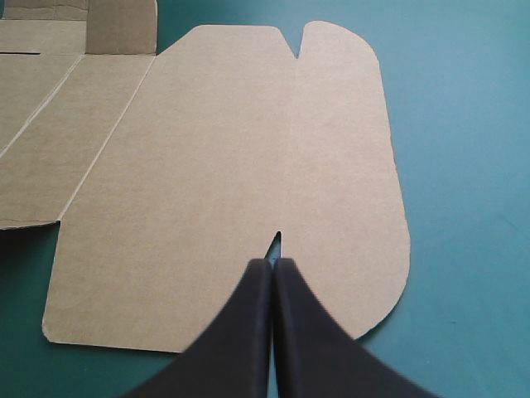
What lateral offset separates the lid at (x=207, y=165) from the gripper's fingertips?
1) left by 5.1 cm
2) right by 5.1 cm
1
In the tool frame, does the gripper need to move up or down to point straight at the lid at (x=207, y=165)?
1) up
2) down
2
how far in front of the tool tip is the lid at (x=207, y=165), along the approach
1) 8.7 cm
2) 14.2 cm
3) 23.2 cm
3
